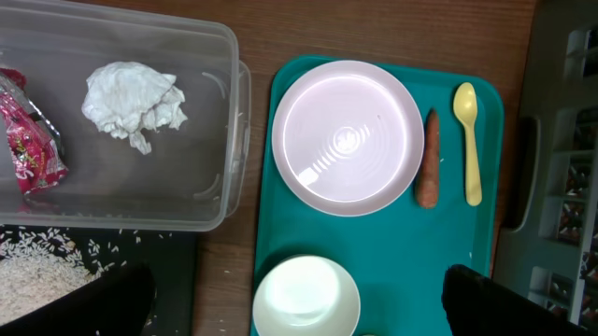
* **the spoon at x=463, y=103 forward distance from tips along the tool axis (mm):** 314
* **L/R of the teal tray at x=397, y=245 w.r.t. gripper:** right
* **finger-to-carrot at x=428, y=181 gap (mm):** 320
* **the plate at x=348, y=129 offset from fingertips along pointing direction (mm):** 293
* **the spoon at x=463, y=103 sideways distance from gripper (mm; positive means left):** -210
* **fingertip plane to the teal tray at x=397, y=245 (mm):** 238
